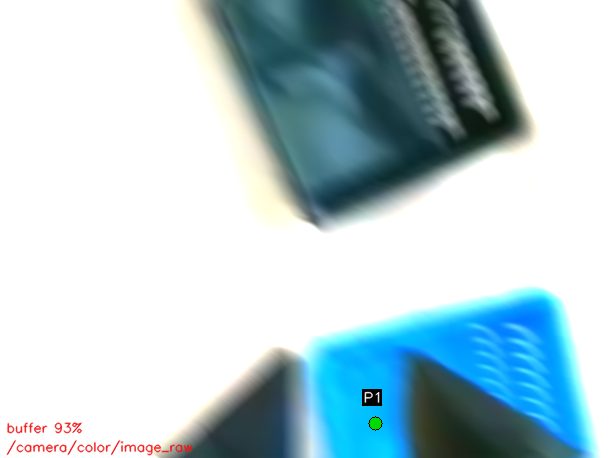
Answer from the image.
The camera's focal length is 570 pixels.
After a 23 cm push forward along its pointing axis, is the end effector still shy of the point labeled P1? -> Nope
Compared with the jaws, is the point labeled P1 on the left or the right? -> To reach the point labeled P1, the hand has to go right.
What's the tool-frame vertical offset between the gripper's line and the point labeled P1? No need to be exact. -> In the end effector frame, the vertical misalignment between the approach axis and the point labeled P1 is 11 cm down.
